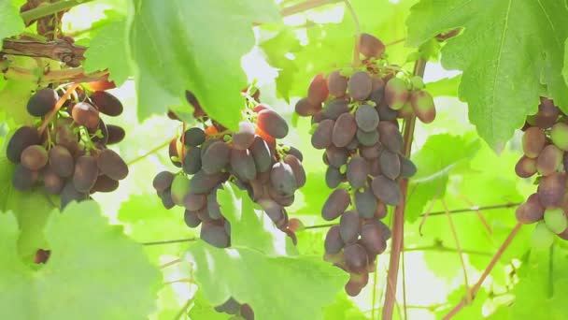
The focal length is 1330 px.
Question: how long the ripe grape at x=22, y=143 is, in m? Answer in JSON.
Answer: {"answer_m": 0.033}

Question: how far away is the green leaf at x=436, y=168 from the camera in this shot
Report lengths in m. Answer in JSON.
Answer: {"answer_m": 1.381}

Question: Give me a length estimate for the large grape bunch at x=362, y=152. Report lengths in m. Answer in JSON.
Answer: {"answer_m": 0.230}

